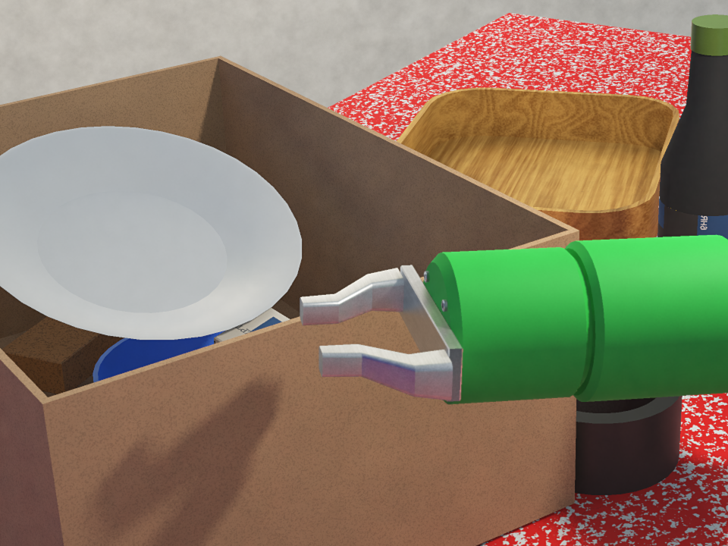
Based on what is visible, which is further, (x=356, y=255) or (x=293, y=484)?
(x=356, y=255)

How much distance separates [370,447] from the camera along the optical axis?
0.78 meters

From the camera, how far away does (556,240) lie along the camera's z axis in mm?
806

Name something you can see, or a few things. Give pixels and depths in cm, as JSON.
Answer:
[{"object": "box", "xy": [58, 354], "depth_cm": 101.7}]

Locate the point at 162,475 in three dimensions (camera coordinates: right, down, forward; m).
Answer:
(-0.093, 0.094, 0.718)

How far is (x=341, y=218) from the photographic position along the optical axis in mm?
1022

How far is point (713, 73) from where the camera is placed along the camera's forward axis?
942mm

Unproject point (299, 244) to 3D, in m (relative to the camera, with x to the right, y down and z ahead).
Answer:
(-0.040, -0.018, 0.957)

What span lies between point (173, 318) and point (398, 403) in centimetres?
18.1

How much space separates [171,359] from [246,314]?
199 millimetres

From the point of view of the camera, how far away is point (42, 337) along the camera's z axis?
40.93 inches

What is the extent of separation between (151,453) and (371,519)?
143 mm

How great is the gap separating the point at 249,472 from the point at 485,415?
14.2 cm

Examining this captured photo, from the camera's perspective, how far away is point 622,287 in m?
0.65

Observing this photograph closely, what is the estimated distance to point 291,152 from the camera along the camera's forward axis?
1.06 meters

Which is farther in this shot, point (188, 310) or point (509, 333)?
point (188, 310)

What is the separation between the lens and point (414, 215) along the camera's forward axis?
3.092 ft

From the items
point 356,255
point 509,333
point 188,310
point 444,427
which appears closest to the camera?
point 509,333
